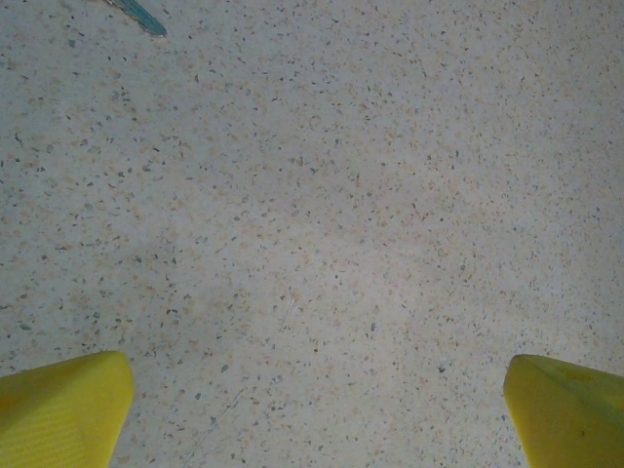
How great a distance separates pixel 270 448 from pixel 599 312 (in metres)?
0.309

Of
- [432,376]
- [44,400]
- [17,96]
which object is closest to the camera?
[44,400]

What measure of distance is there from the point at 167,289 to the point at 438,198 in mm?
189

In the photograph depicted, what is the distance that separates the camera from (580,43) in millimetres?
348

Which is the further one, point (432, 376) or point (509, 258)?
point (509, 258)

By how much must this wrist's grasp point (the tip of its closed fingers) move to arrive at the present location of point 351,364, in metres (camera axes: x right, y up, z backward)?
(0.023, -0.047, -0.142)

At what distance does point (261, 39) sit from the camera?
0.739 ft

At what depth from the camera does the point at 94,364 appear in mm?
81

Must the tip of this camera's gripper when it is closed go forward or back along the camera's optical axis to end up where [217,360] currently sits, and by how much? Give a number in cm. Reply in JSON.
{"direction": "forward", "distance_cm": 11.1}

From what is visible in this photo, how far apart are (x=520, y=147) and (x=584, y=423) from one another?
0.287 metres

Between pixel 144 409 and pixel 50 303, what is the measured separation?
0.069 metres

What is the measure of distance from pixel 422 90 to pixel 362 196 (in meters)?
0.095

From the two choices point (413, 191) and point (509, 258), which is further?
point (509, 258)

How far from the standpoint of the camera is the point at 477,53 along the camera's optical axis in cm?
29.5

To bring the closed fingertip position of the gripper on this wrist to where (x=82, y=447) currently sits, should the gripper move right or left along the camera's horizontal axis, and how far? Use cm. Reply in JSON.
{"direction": "left", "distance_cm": 4.8}

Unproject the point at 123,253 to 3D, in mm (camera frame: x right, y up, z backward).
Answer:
(-94, -10, -189)

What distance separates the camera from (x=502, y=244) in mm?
293

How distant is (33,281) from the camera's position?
0.569ft

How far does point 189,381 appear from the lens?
7.77 inches

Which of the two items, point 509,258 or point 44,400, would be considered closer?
point 44,400

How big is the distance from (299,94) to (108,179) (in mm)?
120

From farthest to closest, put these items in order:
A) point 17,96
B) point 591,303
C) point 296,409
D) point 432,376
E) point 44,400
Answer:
1. point 591,303
2. point 432,376
3. point 296,409
4. point 17,96
5. point 44,400

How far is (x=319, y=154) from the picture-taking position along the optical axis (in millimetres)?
235

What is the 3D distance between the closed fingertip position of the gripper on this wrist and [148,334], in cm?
13.0

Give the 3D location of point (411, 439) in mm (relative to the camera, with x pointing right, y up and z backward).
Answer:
(66, -136, -249)

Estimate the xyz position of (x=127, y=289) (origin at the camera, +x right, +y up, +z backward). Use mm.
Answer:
(-92, -28, -189)

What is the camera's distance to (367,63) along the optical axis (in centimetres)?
25.4
